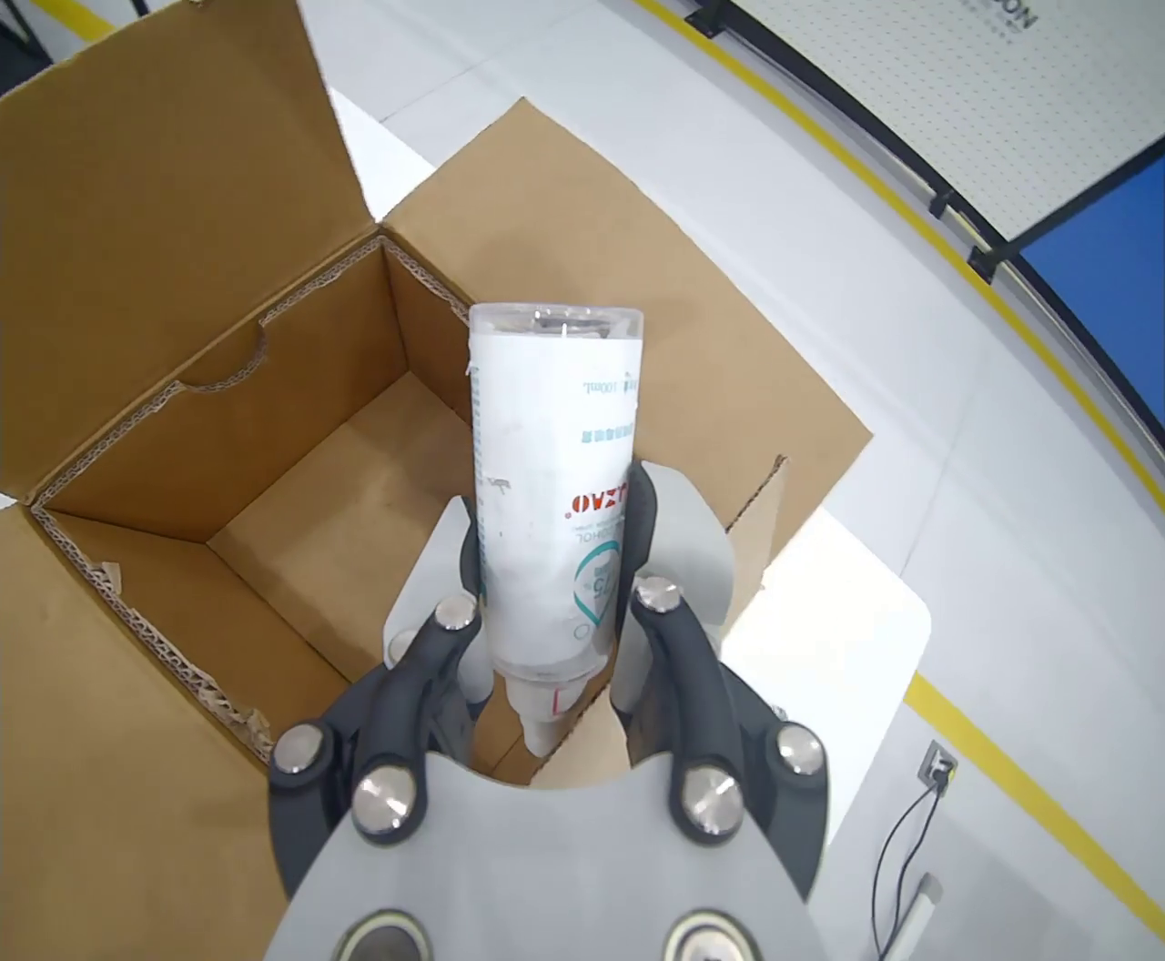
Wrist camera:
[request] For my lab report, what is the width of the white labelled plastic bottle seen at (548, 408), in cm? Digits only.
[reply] 3.6
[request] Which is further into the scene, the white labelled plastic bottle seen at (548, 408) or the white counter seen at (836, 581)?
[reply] white counter
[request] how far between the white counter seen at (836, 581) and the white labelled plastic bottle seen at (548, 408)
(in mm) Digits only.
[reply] 467
